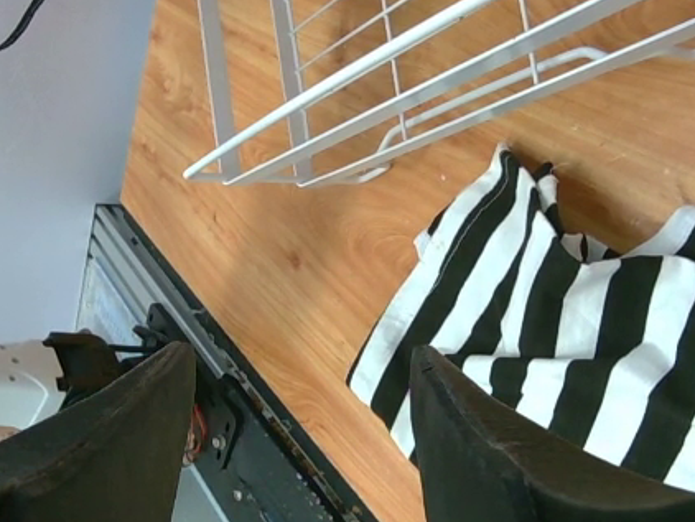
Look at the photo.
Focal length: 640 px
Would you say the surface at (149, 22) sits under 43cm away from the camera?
No

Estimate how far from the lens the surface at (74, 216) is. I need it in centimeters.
Approx. 82.7cm

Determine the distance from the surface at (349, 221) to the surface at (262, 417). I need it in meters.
Approx. 0.212m

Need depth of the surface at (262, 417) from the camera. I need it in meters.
Approx. 0.568m

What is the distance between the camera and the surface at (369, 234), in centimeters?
Approx. 45.1cm

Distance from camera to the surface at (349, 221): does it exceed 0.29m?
Yes

